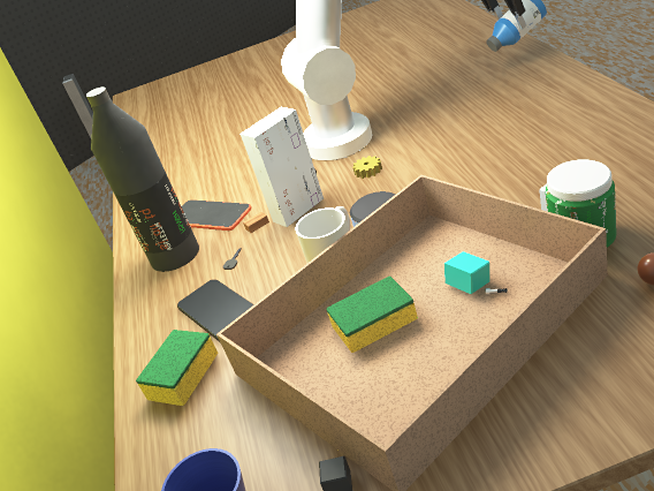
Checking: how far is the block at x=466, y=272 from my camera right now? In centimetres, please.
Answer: 91.4
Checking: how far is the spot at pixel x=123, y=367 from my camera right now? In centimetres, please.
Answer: 100.8
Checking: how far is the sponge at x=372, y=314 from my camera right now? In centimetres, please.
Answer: 90.2
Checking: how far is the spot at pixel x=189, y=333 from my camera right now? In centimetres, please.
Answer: 96.6
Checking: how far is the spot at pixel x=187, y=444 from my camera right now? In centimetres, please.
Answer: 85.9
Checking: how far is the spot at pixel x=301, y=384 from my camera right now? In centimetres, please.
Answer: 88.6
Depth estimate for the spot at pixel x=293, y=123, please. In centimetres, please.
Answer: 113.7
